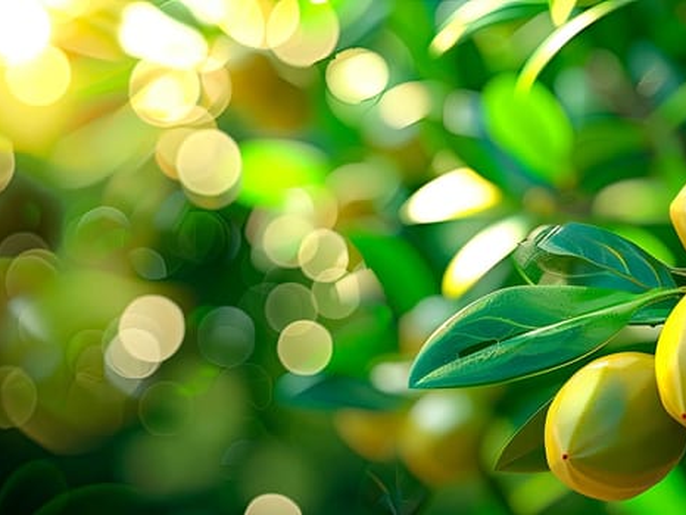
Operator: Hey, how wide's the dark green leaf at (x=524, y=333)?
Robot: 0.5 inches
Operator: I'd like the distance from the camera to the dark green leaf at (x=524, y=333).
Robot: 11.1 inches
